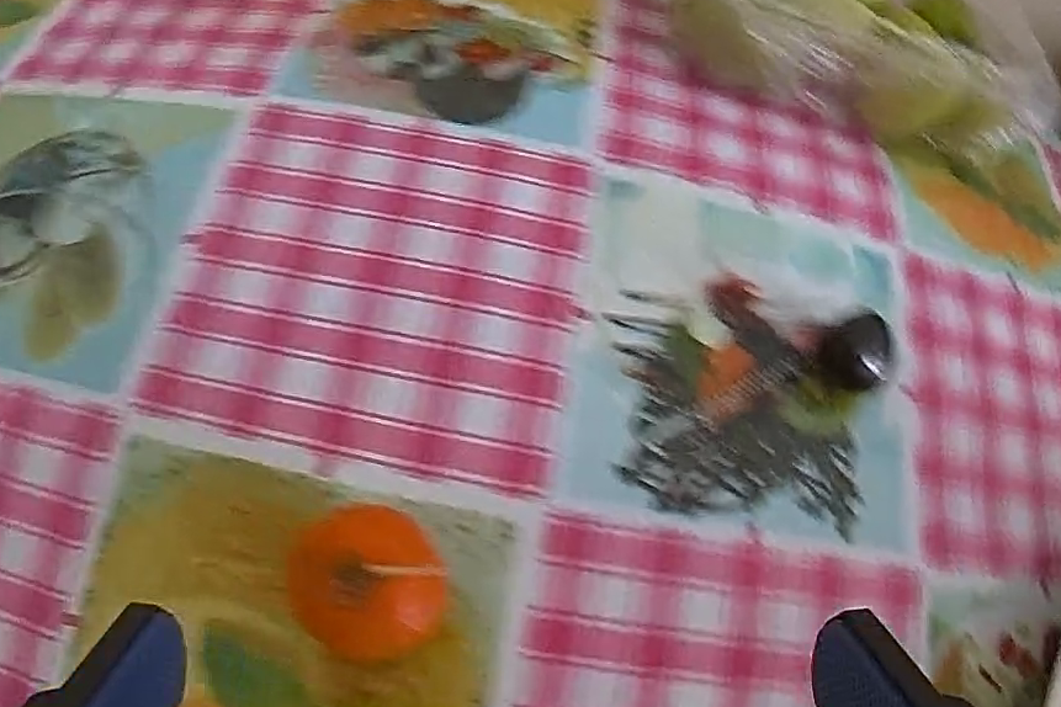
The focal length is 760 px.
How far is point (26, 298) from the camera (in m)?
0.22
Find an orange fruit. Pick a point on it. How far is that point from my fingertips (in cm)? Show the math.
Where the fingertips would meet: pixel (491, 585), depth ≈ 13.1 cm
Orange fruit: pixel (366, 574), depth ≈ 16.3 cm
Forward = object depth - fingertip depth = 16.3 - 13.1 = 3.2 cm
Right of the fingertips ≈ -2.8 cm
Down from the fingertips ≈ 0.7 cm
Straight-line distance = √(forward² + right² + down²) = √(3.2² + (-2.8)² + 0.7²) = 4.3 cm
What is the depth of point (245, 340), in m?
0.22
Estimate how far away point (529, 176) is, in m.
0.26
